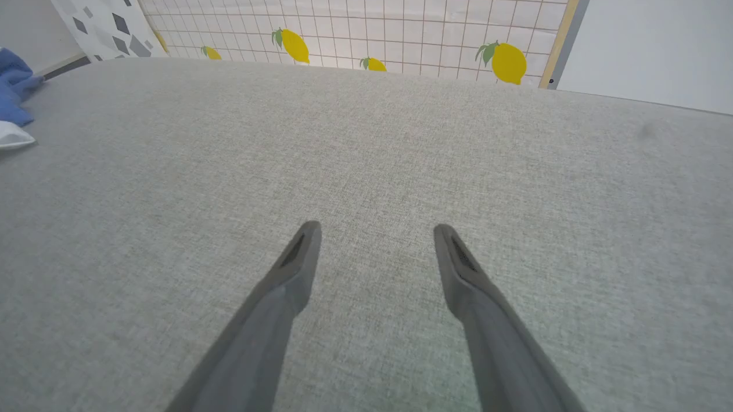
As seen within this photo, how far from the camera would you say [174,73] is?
327mm

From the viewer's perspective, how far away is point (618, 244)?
12.8cm

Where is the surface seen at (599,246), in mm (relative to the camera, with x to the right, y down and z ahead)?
(105, 19, 127)

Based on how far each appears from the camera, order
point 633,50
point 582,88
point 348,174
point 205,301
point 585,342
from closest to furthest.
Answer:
1. point 585,342
2. point 205,301
3. point 348,174
4. point 633,50
5. point 582,88

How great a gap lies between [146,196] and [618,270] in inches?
9.70

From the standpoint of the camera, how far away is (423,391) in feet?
0.309

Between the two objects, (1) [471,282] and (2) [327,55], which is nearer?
(1) [471,282]

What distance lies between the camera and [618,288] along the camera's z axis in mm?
113

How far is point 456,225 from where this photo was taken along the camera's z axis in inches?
5.52

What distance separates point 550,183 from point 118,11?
1.452 meters

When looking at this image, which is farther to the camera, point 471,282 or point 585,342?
point 585,342

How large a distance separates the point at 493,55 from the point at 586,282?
2.340 feet

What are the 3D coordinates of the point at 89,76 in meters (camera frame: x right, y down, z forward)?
(-0.356, -0.166, 0.351)

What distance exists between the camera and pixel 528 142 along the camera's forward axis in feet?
0.613

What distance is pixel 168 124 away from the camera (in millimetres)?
230

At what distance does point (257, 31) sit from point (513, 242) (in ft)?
3.223

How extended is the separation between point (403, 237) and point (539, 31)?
711 mm

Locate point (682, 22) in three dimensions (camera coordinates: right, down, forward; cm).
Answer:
(75.7, -43.9, 62.6)

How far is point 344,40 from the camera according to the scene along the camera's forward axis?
2.550ft

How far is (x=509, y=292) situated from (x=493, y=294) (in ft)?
0.157

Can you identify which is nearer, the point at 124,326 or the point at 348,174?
the point at 124,326

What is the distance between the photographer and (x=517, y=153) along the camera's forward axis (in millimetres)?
178

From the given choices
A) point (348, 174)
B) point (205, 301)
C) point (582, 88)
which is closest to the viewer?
point (205, 301)
